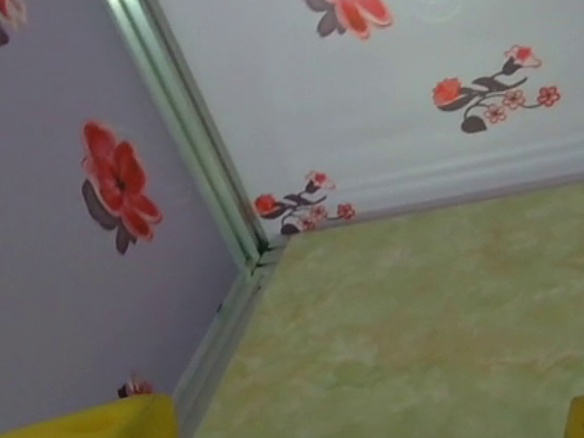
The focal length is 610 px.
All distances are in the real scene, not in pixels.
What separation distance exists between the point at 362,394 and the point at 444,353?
6.4 centimetres

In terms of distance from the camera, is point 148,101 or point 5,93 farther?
point 148,101

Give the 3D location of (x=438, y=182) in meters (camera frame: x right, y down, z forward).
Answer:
(0.152, -0.038, 0.616)

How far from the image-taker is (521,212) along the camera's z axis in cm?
53.4

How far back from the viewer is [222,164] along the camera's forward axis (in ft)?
2.203

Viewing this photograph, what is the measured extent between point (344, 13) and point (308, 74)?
0.236 ft

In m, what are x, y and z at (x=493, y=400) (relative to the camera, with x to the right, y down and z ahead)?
(0.127, 0.114, 0.373)

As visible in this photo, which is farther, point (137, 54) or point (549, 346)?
point (137, 54)

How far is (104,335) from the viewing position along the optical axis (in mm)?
519

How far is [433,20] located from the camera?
1.745ft

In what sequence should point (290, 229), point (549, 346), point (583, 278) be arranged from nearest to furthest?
point (549, 346) → point (583, 278) → point (290, 229)

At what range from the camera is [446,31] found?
533 millimetres

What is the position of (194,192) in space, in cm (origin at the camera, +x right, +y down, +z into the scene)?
(-10.2, -2.9, 66.2)

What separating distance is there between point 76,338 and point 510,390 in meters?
0.328

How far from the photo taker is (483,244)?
516 mm

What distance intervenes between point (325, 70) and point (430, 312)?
260 millimetres

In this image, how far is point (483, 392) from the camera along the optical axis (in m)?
0.381

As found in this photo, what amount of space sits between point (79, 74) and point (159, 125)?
104 mm

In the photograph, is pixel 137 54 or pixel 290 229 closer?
pixel 137 54

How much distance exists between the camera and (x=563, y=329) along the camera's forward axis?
39.8 cm

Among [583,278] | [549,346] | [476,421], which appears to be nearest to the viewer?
[476,421]

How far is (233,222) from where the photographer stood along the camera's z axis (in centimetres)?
69.6

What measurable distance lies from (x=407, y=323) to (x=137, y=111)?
1.085 ft
